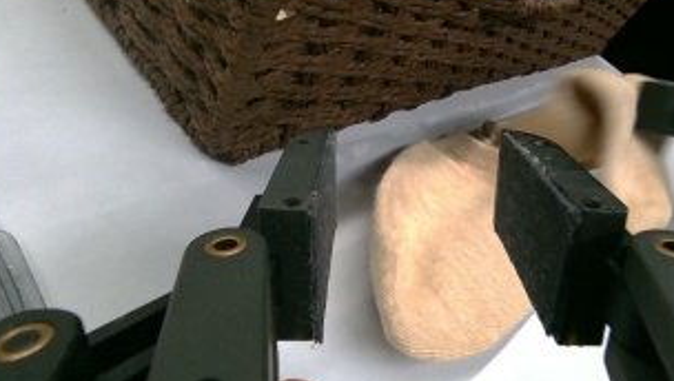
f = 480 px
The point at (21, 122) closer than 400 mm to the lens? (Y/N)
Y
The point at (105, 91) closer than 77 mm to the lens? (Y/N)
N
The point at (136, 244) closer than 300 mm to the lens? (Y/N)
Y
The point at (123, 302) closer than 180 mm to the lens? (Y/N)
Y
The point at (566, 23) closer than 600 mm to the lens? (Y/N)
Y
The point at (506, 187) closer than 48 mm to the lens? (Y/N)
N
